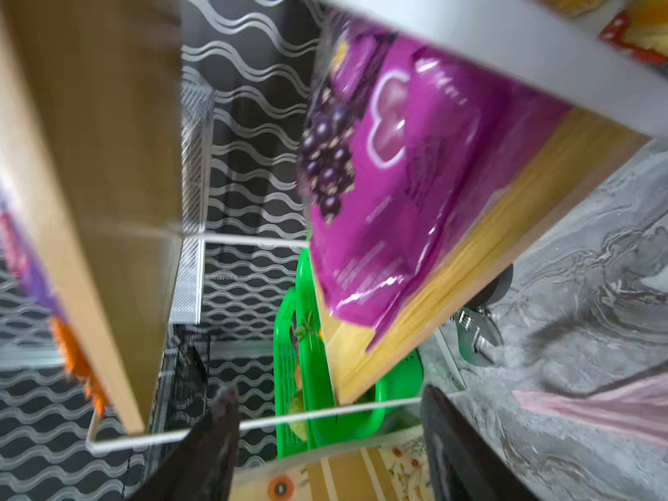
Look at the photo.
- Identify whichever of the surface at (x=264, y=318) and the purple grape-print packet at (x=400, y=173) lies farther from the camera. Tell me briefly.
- That's the surface at (x=264, y=318).
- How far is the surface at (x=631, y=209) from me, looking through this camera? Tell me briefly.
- 21.1 centimetres from the camera.
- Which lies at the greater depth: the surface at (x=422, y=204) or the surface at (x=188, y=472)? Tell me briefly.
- That's the surface at (x=422, y=204).
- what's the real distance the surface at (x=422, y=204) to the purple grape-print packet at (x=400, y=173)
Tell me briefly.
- I get 2.2 centimetres.
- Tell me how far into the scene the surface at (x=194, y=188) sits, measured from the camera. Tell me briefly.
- Roughly 32.1 centimetres.
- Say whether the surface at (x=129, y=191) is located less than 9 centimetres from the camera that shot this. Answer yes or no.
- no
